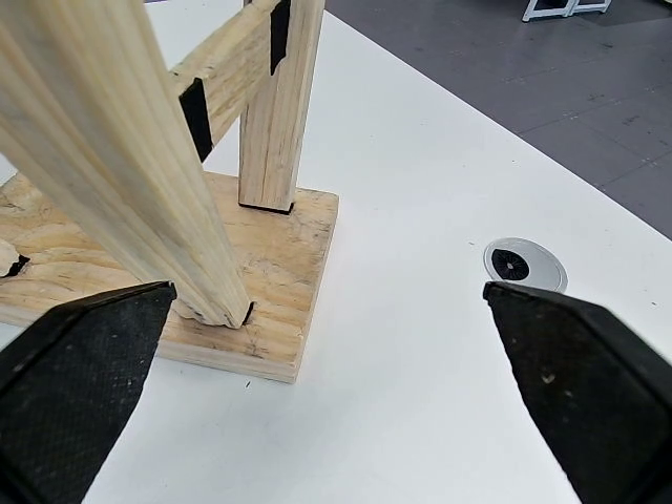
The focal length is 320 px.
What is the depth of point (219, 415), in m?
0.17
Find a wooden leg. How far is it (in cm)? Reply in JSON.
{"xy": [95, 126], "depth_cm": 6.8}
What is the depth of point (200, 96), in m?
0.09
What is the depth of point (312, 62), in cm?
16.2
